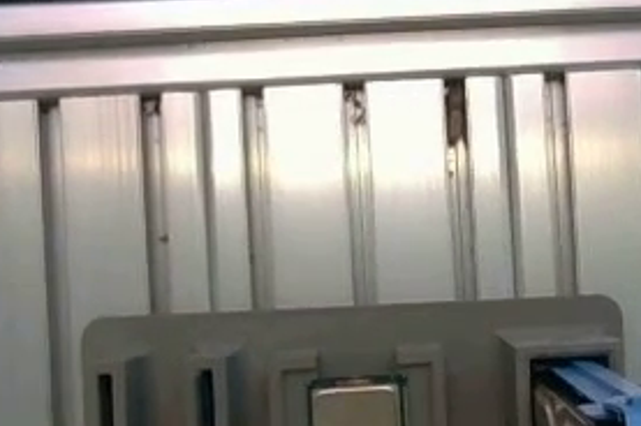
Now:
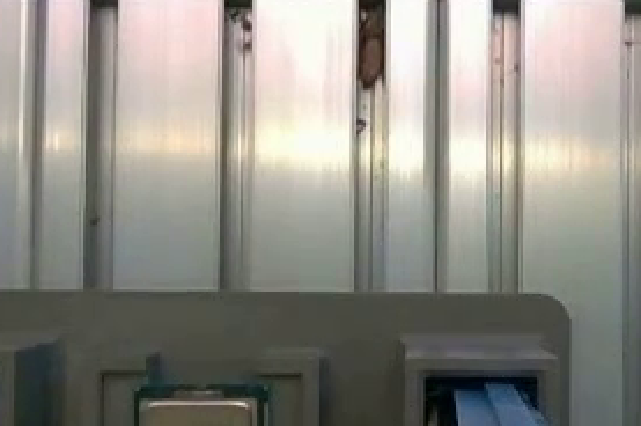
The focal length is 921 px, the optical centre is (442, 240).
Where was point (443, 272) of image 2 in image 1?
[520, 281]
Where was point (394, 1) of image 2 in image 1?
[470, 80]
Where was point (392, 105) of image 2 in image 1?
[473, 158]
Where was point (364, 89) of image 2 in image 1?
[450, 147]
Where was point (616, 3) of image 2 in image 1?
[636, 72]
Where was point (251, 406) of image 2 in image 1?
[394, 389]
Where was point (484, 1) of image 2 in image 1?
[538, 76]
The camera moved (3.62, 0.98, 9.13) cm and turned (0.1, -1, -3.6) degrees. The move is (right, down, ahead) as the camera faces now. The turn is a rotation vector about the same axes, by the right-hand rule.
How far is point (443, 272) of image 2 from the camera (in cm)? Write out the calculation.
In image 1: (520, 281)
Lens distortion: small
With the camera's turn undone = (520, 281) rotated by (-0.1, 1, 3.6) degrees = (533, 288)
Disparity in x = 533 - 443 = 90 px
Pixels from centre = 533 - 442 = 91 px
Depth = (focal length · move right - pixels from centre · move ahead) / disparity = (921 · 3.62 - 91 · 9.13) / 90 = (3334.02 - 830.83) / 90 = 2503.19 / 90 = 27.8 cm
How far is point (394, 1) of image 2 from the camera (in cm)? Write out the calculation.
In image 1: (470, 80)
Lens distortion: small
With the camera's turn undone = (470, 80) rotated by (-0.1, 1, 3.6) degrees = (496, 84)
Disparity in x = 496 - 394 = 102 px
Pixels from centre = 496 - 442 = 54 px
Depth = (focal length · move right - pixels from centre · move ahead) / disparity = (921 · 3.62 - 54 · 9.13) / 102 = (3334.02 - 493.02) / 102 = 2841 / 102 = 27.9 cm
